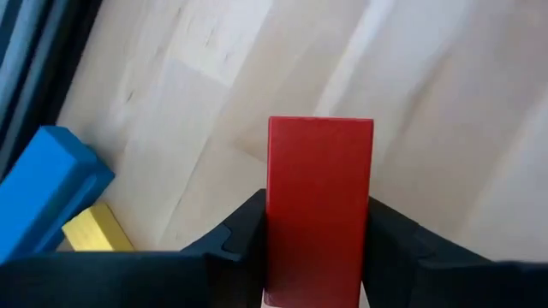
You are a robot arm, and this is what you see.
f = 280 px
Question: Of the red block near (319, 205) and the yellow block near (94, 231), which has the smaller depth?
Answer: The red block, by the look of it.

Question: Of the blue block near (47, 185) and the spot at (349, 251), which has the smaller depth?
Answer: The spot at (349, 251), by the look of it.

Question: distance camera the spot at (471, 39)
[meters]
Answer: Somewhere near 0.134 m.

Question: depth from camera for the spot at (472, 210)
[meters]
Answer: Close to 0.139 m.

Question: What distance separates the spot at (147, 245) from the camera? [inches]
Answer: Somewhere near 6.8 in.

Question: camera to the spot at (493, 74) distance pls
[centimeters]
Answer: I'd say 13.4 cm.

